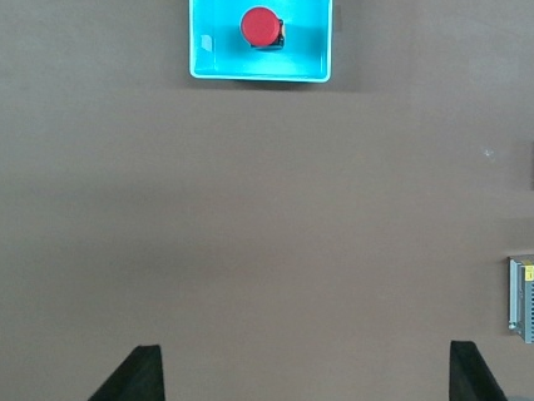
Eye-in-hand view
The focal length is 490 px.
What's the hand-relative offset to the red button located at (258, 21), in cm? No need to be exact. Don't use digits.
left by seven centimetres, then up by eighteen centimetres, then forward by thirty-four centimetres
